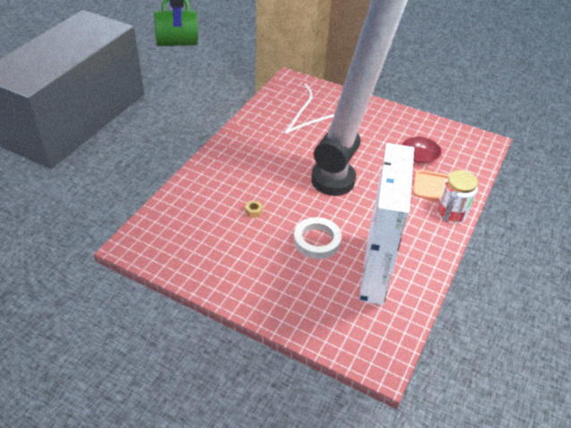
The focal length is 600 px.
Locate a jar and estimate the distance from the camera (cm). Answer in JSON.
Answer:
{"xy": [457, 196], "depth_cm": 140.4}

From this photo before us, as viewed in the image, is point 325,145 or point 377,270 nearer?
point 377,270

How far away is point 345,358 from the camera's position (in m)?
1.195

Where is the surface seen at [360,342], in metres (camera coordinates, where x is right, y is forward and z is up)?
(0.154, 1.222, -0.264)

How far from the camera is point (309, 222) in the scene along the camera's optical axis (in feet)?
4.664

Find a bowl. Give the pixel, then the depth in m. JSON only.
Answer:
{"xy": [423, 149], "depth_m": 1.663}

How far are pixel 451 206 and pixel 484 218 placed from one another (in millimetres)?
1099

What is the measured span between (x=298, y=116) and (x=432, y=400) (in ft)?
3.202

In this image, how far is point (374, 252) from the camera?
1.179m

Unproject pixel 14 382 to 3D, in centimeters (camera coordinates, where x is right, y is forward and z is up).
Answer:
(-85.2, 185.6, -53.2)

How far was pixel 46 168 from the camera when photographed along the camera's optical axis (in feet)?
8.401

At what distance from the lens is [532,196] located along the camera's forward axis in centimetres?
255.3

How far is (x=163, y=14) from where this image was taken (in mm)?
1430

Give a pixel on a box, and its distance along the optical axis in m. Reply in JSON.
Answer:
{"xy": [387, 223], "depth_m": 1.115}

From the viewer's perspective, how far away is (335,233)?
140.0cm

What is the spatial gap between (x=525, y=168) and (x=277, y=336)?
1.876m

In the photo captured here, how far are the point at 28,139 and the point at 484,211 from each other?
1.933 meters

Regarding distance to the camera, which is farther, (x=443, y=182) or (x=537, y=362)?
(x=537, y=362)

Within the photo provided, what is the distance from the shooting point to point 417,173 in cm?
158.2
